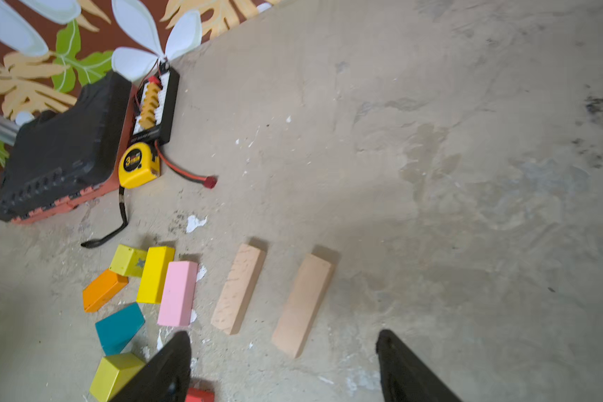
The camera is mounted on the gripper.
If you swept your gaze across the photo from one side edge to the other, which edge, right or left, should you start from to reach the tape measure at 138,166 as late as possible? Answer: right
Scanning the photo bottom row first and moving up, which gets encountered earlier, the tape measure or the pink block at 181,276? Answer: the pink block
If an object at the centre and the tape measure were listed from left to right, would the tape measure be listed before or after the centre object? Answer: before
